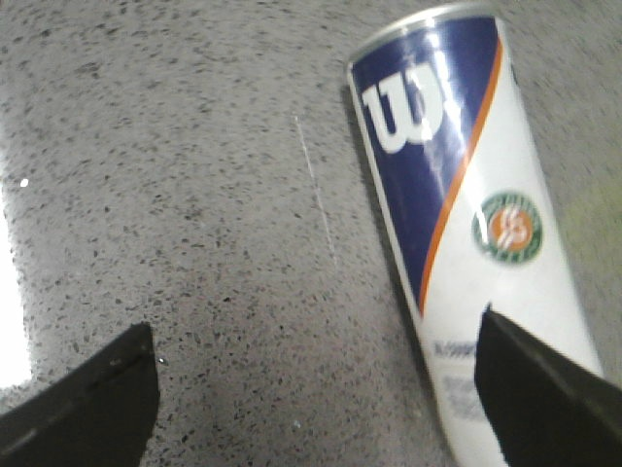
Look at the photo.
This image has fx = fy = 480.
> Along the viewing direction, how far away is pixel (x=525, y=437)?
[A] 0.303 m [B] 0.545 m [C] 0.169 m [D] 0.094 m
D
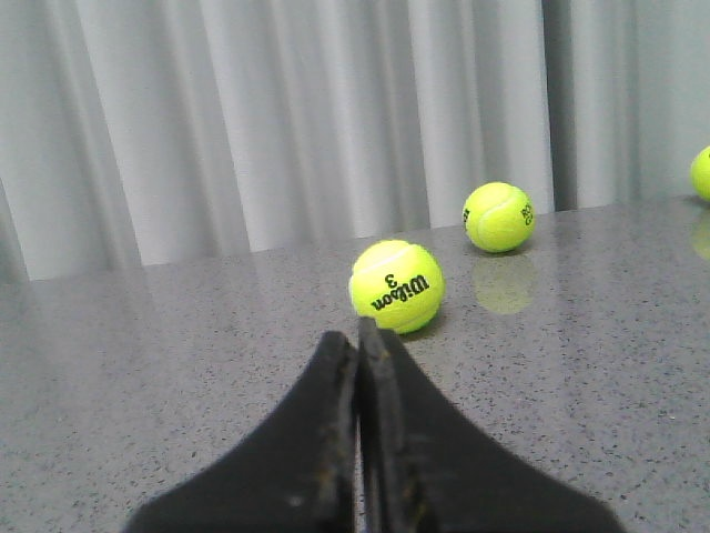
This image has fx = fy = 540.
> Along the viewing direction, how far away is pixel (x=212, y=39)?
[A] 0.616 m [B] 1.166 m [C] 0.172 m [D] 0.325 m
A
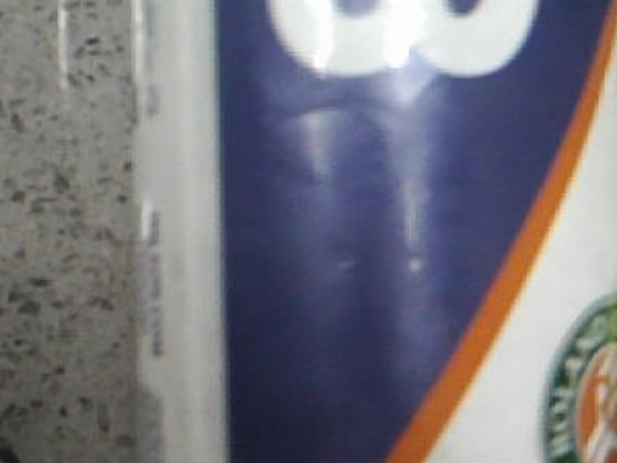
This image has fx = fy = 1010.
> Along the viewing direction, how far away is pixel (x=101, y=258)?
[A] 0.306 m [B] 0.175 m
B
